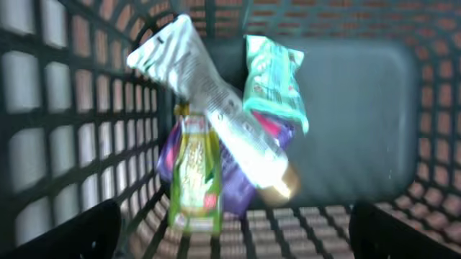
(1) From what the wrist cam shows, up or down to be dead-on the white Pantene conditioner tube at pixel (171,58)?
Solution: Up.
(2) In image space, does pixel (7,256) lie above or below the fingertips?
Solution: Below.
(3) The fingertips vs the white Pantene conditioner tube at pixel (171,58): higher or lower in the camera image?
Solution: Lower.
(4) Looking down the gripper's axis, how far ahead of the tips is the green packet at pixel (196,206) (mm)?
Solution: 140 millimetres.
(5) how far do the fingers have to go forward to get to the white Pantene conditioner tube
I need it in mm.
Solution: 213 millimetres.
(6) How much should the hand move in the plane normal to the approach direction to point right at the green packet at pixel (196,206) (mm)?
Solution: Left by 42 millimetres, down by 133 millimetres.
